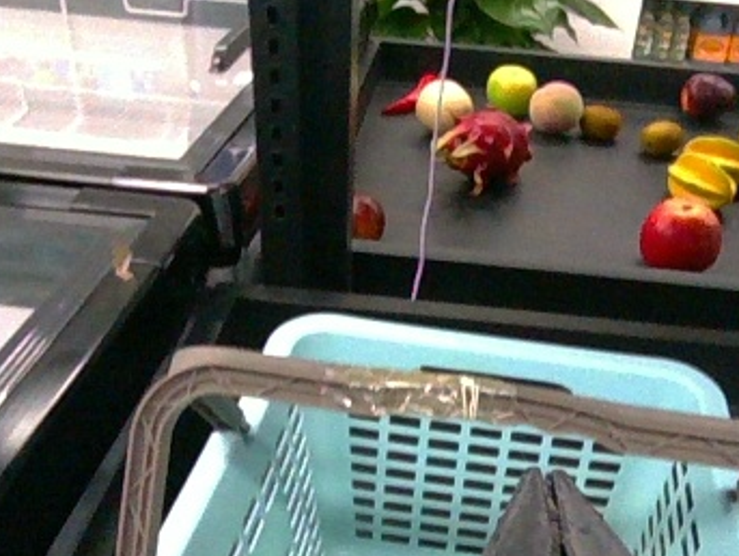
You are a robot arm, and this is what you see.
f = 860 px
Give the pixel coordinates of a handle. (475, 399)
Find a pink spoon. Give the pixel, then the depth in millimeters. not in this picture
